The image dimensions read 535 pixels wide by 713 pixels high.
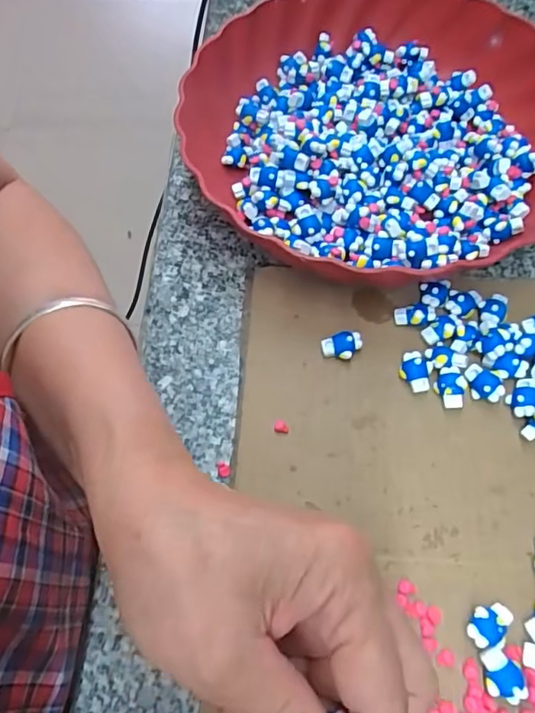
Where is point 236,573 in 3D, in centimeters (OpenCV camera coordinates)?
(-0.9, 6.4, 15.7)

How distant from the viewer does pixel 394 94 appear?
36.9cm

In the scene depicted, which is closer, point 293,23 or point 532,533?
point 532,533

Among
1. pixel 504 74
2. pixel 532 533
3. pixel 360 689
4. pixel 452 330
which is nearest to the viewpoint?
pixel 360 689

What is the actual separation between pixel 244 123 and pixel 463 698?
0.347m

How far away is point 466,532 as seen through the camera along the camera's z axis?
0.857 ft

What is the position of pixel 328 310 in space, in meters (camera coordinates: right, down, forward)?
(0.036, -0.027, 0.318)

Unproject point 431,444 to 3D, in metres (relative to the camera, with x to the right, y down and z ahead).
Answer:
(0.085, 0.046, 0.280)

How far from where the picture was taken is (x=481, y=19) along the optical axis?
0.375 meters

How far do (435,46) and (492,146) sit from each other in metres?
0.109

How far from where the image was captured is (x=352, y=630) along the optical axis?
0.157m

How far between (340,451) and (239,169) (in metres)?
0.202

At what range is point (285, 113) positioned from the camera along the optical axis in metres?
0.364

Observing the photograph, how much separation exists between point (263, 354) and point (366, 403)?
0.064 m

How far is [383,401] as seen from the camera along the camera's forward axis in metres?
0.290

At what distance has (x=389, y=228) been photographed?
0.311 m

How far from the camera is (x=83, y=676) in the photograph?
0.241m

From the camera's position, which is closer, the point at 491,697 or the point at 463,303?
the point at 491,697

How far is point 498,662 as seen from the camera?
0.230 meters

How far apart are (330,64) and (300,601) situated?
0.355 metres

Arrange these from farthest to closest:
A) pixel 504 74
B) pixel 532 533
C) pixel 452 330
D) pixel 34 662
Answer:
1. pixel 504 74
2. pixel 452 330
3. pixel 532 533
4. pixel 34 662

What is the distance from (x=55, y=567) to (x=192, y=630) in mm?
88

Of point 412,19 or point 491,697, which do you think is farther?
point 412,19
